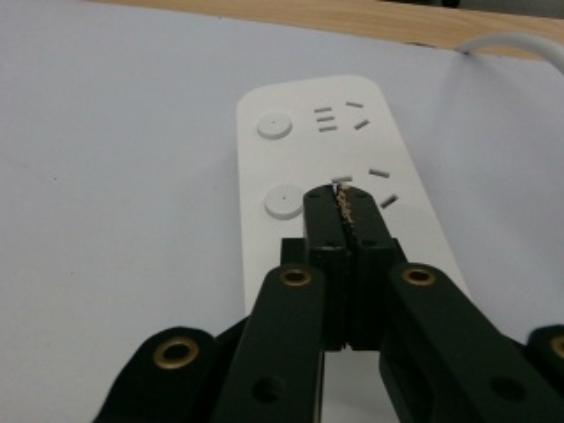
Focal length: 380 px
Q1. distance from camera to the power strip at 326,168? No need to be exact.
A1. Around 143 millimeters.

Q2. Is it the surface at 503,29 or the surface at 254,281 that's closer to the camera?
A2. The surface at 254,281.

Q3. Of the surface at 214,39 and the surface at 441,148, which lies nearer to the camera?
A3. The surface at 441,148.

